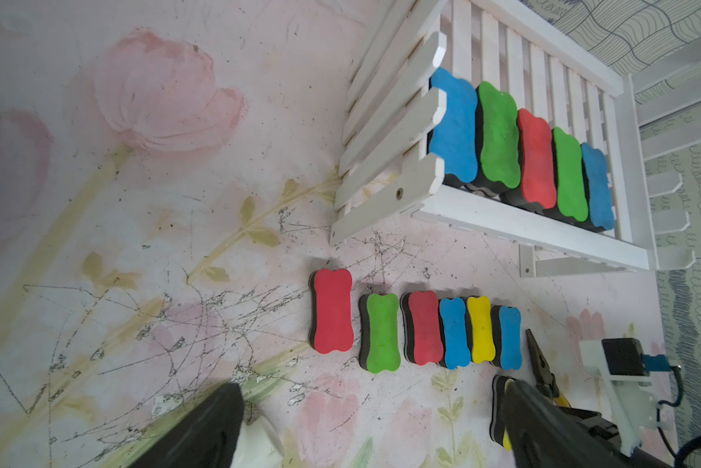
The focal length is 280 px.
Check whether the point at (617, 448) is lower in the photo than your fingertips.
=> Yes.
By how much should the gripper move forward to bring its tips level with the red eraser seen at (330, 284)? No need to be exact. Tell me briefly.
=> Around 15 cm to go.
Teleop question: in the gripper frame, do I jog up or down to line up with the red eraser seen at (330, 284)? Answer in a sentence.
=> It's down.
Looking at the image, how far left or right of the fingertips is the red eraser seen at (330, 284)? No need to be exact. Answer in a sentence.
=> That's 4 cm to the left.
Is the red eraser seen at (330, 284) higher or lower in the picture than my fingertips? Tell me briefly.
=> The red eraser seen at (330, 284) is higher in the picture.
